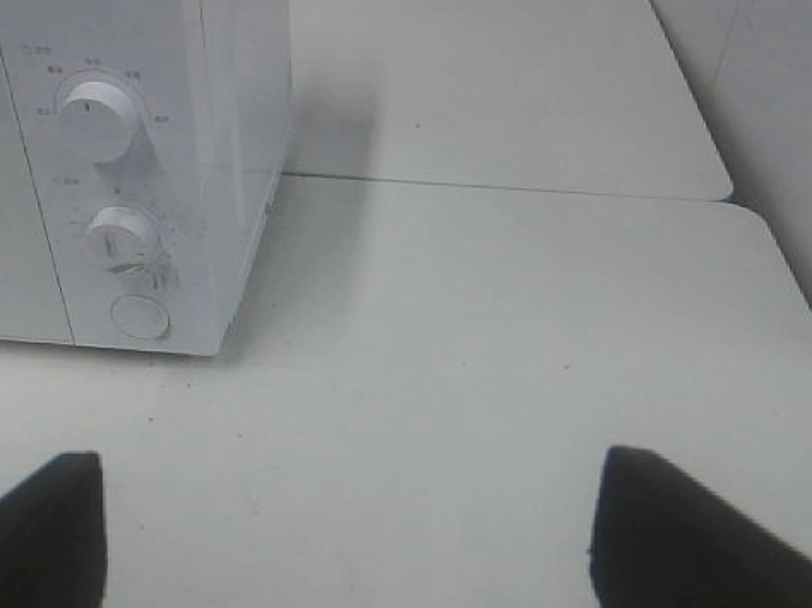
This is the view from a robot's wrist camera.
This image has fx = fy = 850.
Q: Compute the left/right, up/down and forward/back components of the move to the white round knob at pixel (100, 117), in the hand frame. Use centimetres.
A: I'd say 11.4 centimetres left, 0.2 centimetres up and 32.0 centimetres forward.
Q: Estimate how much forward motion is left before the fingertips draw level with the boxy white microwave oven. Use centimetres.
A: Approximately 33.8 centimetres.
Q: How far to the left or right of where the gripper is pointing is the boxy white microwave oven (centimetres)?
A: It's 14.4 centimetres left.
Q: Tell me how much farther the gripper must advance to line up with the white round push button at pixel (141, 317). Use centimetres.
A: The white round push button at pixel (141, 317): 38.1 centimetres.
